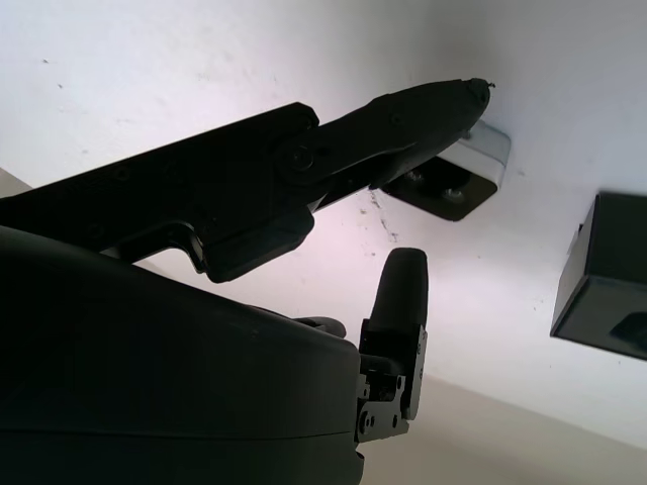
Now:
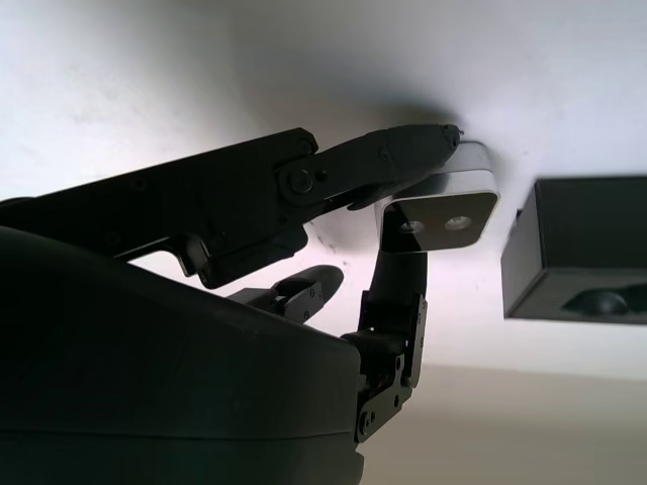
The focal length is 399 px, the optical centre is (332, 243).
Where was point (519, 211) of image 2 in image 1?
[581, 226]
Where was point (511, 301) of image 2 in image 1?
[556, 317]
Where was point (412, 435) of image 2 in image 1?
[449, 467]
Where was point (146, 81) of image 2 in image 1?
[256, 49]
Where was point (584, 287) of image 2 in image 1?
[632, 308]
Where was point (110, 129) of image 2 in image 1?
[222, 89]
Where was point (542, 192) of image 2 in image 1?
[601, 203]
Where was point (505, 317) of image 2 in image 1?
[551, 335]
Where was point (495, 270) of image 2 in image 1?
[555, 292]
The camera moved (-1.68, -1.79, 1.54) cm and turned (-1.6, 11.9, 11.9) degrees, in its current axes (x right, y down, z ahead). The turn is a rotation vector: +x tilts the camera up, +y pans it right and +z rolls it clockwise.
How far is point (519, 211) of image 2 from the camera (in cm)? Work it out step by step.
In image 1: (581, 226)
Lens distortion: small
Without the rotation = (581, 226) rotated by (1.6, -11.9, -11.9) degrees = (470, 179)
Disparity in x = 470 − 519 = -49 px
Pixels from centre = 470 − 332 = 138 px
Depth = (focal length × move right − pixels from centre × move ahead) ÷ disparity = (399 × (-1.68) − 138 × 1.54) ÷ (-49) = (-670.32 − 212.52) ÷ (-49) = -882.84 ÷ (-49) = 18.0 cm
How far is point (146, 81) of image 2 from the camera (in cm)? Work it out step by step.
In image 1: (256, 49)
Lens distortion: small
Without the rotation = (256, 49) rotated by (1.6, -11.9, -11.9) degrees = (119, 50)
Disparity in y = 50 − 81 = -31 px
Pixels from centre = 50 − 243 = -193 px
Depth = (focal length × move down − pixels from centre × move ahead) ÷ disparity = (399 × (-1.79) − (-193) × 1.54) ÷ (-31) = (-714.21 − (-297.22)) ÷ (-31) = -416.99 ÷ (-31) = 13.5 cm
